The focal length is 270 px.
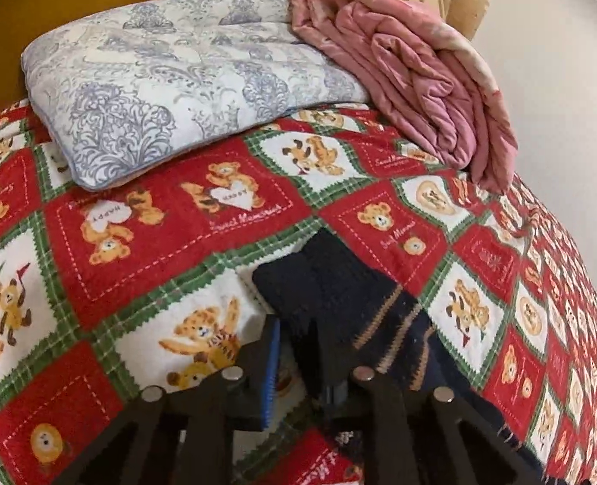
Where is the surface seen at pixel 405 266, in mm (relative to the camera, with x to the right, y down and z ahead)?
(78, 17, 180)

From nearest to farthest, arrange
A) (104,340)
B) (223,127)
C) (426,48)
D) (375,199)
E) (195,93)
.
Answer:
1. (104,340)
2. (195,93)
3. (223,127)
4. (375,199)
5. (426,48)

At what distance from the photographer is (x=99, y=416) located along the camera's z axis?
0.065m

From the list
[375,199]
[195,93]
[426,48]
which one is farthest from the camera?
[426,48]

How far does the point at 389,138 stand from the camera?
12.02 inches

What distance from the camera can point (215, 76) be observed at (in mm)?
172

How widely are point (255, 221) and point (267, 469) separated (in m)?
0.133

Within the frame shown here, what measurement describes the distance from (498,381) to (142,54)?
0.383 metres

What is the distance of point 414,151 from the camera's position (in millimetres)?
310

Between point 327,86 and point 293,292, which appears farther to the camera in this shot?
point 327,86

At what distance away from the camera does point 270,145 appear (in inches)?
8.28

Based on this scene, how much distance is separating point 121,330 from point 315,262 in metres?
0.109

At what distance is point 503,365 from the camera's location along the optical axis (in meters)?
0.153

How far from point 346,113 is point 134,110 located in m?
0.266

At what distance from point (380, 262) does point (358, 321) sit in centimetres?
5.7

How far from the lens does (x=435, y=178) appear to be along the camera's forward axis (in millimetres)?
271

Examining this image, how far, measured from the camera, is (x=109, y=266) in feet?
0.347

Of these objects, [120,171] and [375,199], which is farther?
[375,199]

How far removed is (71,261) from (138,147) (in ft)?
0.235

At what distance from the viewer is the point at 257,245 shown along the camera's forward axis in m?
0.148

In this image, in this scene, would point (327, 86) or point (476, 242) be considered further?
point (327, 86)

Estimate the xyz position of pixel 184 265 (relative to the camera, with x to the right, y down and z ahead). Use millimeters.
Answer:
(-57, 11, 123)

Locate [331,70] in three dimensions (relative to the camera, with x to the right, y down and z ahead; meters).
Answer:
(0.047, -0.242, 0.312)
